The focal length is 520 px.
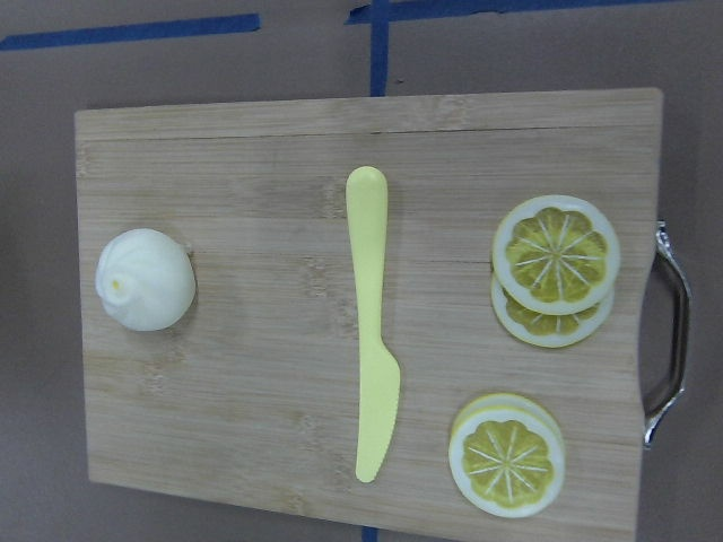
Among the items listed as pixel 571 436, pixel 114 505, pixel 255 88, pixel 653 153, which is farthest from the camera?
pixel 114 505

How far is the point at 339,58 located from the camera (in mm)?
293

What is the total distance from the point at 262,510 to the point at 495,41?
307 millimetres

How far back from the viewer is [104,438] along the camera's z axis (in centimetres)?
33.4

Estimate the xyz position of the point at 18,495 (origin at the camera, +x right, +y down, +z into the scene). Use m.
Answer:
(-0.250, 0.164, 0.377)

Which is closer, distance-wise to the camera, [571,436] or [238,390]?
[571,436]

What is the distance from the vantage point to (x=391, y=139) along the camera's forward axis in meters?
0.274

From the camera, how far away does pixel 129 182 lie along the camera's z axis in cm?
31.8

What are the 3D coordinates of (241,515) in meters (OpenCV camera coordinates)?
(-0.078, 0.157, 0.333)

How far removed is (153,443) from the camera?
32.6 centimetres

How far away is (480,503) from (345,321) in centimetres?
11.8

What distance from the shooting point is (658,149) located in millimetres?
244

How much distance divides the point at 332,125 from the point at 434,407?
16.1cm

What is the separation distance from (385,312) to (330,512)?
122mm

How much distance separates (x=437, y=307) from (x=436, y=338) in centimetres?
1.6

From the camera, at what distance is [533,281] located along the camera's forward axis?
255mm

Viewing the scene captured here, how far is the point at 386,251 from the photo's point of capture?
27.9cm

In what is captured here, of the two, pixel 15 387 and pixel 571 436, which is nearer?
pixel 571 436

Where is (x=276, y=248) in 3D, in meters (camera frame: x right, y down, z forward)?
(-0.049, -0.012, 0.297)

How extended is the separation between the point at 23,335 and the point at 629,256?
385mm

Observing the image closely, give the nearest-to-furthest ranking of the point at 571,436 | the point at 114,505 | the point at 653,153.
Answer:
1. the point at 653,153
2. the point at 571,436
3. the point at 114,505

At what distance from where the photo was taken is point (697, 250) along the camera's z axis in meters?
0.257

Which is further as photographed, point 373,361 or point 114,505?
point 114,505
